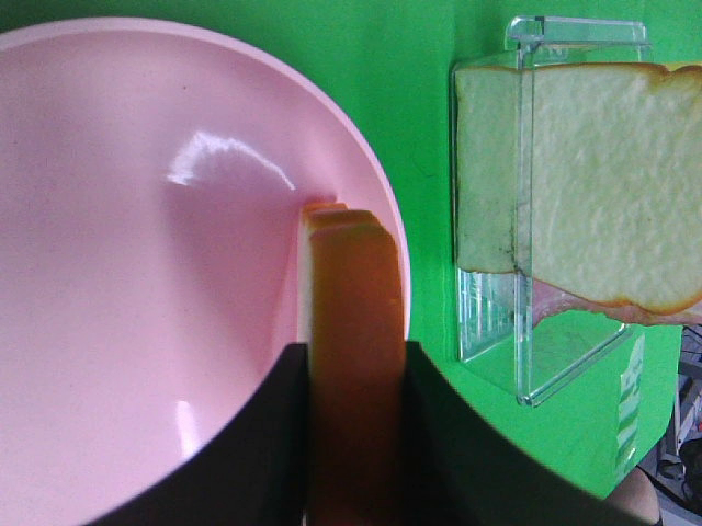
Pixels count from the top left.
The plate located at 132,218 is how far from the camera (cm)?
Roughly 18.1 cm.
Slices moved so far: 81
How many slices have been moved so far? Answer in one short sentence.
So far, 81 slices have been moved.
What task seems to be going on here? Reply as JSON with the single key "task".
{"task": "moving bread slices between a clear holder and a pink plate, perhaps to make a sandwich"}
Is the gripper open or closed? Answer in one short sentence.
The gripper's jaws can't be made out clearly enough to tell whether it is open or closed.
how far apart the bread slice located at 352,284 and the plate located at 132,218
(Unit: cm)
Roughly 11.3 cm.
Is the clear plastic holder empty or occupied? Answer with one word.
Occupied
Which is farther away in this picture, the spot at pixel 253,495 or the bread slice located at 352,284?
The bread slice located at 352,284.
